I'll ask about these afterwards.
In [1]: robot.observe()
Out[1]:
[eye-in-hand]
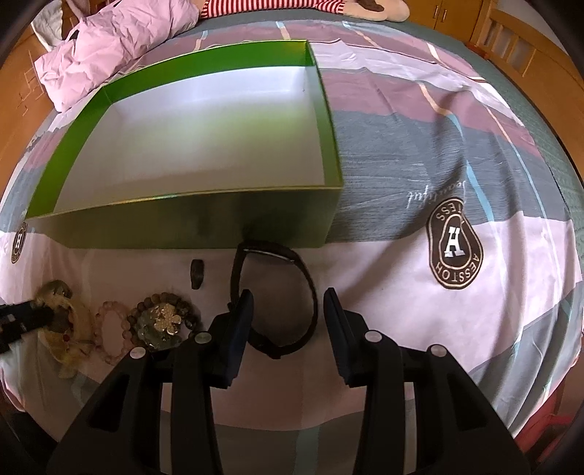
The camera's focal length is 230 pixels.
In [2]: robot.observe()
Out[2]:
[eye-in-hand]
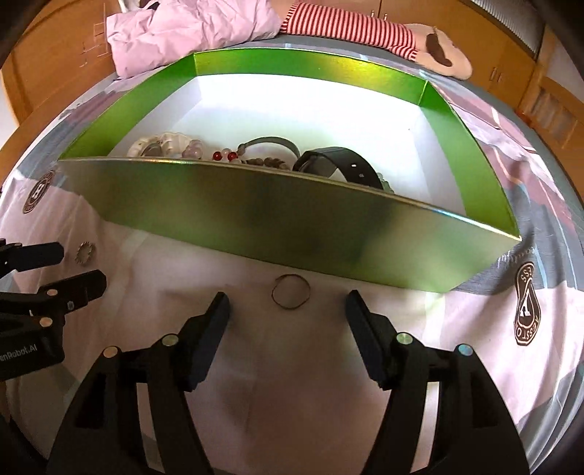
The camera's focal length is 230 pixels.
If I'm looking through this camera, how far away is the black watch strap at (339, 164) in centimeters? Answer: About 10.3 cm from the camera.
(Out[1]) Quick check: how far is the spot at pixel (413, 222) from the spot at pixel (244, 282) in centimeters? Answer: I get 14.2 cm.
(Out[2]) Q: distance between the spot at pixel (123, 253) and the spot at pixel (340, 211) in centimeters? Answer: They're about 14.5 cm apart.
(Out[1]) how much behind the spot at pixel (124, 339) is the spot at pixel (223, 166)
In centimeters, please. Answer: By about 5.8 cm.
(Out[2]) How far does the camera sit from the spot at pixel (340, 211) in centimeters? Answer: Around 7.9 cm.
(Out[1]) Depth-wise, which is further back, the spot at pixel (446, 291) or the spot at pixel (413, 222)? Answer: That's the spot at pixel (413, 222).
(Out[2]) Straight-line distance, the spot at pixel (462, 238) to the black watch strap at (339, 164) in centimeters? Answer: I'd say 6.7 cm.
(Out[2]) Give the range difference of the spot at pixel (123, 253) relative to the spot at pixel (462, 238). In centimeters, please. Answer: by 5.5 cm
